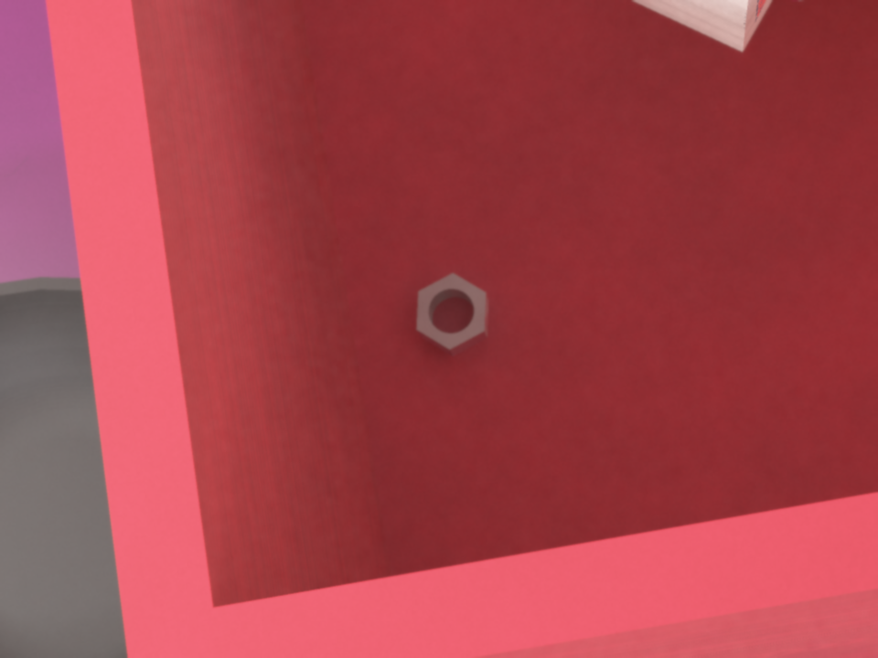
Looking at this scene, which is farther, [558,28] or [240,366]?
[558,28]

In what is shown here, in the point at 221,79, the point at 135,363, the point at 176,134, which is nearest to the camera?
the point at 135,363

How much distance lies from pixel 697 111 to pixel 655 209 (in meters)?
0.03

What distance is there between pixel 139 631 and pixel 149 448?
0.02 m

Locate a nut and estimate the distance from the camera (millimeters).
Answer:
[445,291], 491 millimeters

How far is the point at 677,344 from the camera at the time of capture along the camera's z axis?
0.49 metres

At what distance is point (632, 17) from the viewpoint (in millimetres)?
507

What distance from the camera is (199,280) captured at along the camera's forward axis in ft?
0.99

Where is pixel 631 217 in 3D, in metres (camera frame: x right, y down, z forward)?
(0.046, -0.027, 0.496)

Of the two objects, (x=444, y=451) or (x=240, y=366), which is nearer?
(x=240, y=366)

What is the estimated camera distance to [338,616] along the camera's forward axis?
0.27 m

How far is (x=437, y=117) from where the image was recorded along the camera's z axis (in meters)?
0.51

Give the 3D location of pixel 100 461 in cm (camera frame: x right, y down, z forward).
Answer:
(-8.1, 3.2, 49.6)

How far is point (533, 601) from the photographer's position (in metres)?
0.26

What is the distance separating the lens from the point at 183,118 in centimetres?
31.2

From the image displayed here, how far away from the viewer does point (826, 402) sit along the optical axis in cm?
48.2

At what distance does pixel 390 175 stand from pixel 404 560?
94 millimetres

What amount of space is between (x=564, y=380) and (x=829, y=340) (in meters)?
0.06
